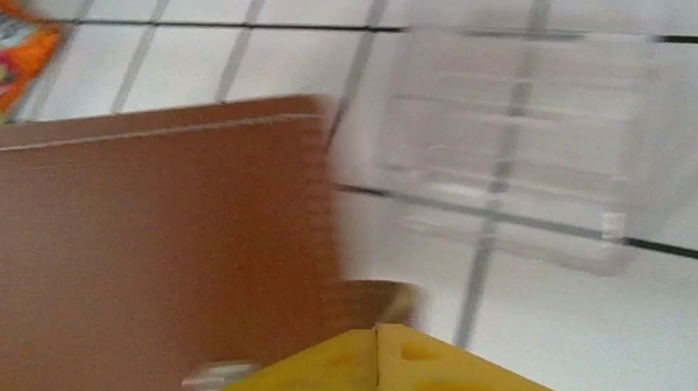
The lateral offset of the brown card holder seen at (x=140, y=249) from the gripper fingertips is 1.6 inches left.
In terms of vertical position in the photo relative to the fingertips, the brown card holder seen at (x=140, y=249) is further up.
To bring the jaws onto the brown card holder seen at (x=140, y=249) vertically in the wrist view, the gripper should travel 0.6 inches up.
